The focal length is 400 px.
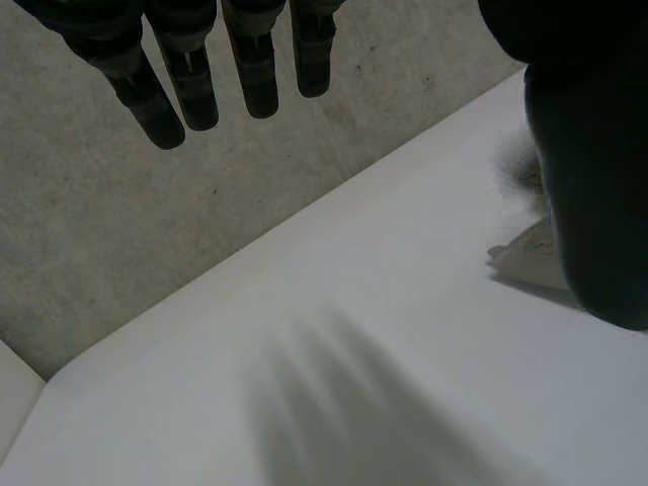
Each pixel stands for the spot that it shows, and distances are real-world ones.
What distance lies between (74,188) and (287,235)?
11.92 inches

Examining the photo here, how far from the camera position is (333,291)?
1.264ft

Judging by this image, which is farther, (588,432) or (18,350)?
(18,350)

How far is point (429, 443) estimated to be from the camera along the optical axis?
0.205m

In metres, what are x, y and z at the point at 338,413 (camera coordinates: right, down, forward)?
(0.009, 0.107, 0.253)

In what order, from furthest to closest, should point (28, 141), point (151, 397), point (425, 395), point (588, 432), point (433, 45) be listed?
1. point (433, 45)
2. point (28, 141)
3. point (151, 397)
4. point (425, 395)
5. point (588, 432)

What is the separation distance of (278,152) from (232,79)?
12.7 cm

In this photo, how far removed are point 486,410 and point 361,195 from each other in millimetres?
413

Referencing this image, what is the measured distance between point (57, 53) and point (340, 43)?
15.72 inches

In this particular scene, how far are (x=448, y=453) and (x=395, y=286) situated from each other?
0.161 metres

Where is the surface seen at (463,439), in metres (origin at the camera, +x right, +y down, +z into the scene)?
(0.070, 0.098, 0.199)

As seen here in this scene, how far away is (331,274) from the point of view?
41.6cm

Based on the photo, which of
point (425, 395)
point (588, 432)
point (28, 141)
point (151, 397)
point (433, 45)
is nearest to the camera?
point (588, 432)

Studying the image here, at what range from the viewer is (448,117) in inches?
28.34

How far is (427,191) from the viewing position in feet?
1.577

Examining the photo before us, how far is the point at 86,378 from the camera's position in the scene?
50.6cm

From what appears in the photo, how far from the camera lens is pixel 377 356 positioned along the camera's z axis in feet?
0.917

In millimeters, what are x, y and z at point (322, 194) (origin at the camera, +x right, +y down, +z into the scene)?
(-4, -88, 680)

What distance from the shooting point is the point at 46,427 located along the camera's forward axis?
44.1 centimetres

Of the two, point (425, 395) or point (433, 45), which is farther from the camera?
point (433, 45)

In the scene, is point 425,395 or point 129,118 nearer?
point 425,395

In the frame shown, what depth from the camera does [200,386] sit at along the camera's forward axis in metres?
0.357

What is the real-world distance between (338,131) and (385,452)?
1.795 feet
